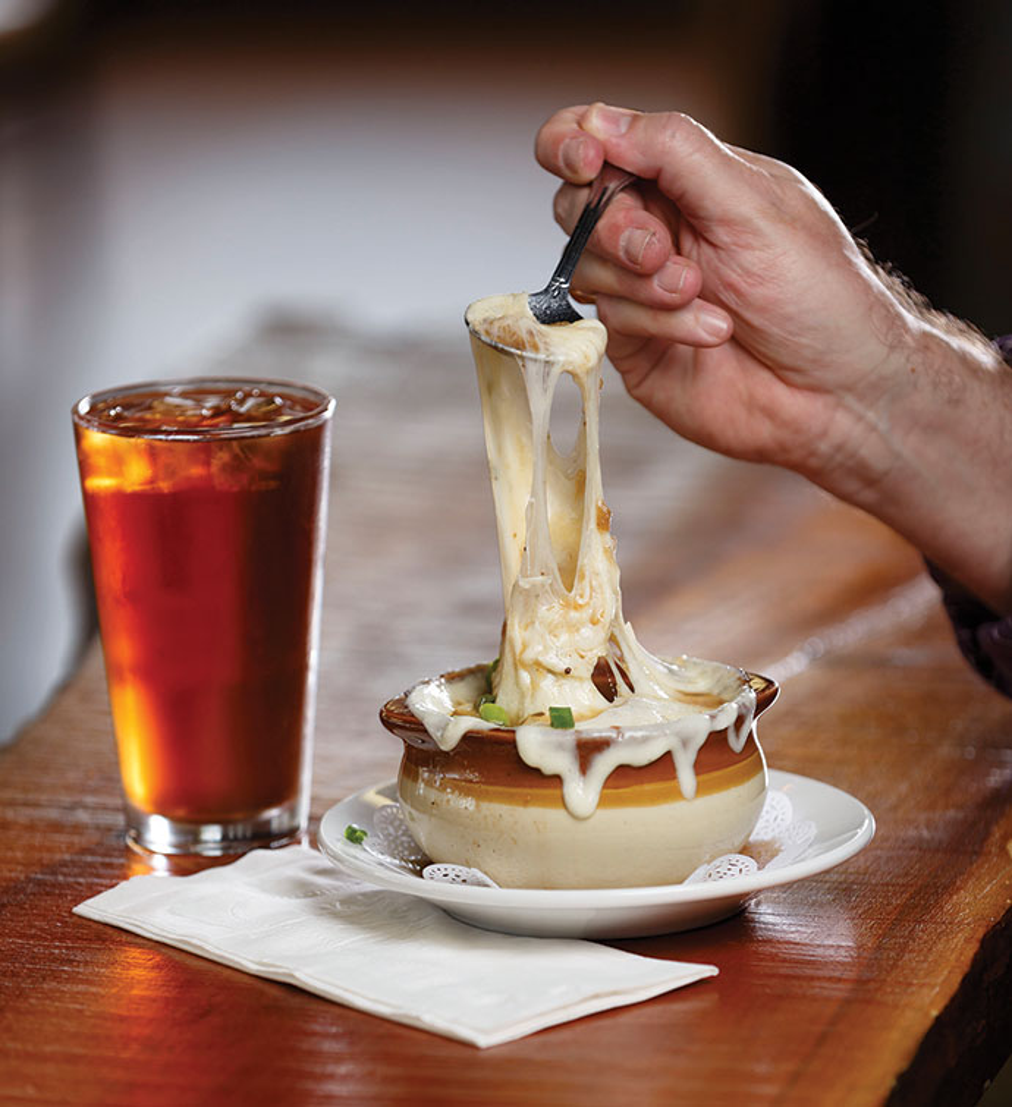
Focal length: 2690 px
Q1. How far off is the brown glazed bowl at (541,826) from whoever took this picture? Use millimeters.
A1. 777 millimeters

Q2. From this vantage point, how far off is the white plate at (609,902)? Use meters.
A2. 0.763 meters

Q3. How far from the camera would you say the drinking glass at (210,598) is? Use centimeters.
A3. 89.3 centimeters

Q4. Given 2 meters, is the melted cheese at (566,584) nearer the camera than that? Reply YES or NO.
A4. YES

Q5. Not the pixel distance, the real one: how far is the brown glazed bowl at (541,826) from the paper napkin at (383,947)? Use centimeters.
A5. 6.3 centimeters

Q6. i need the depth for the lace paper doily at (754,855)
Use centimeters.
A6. 82.6 centimeters

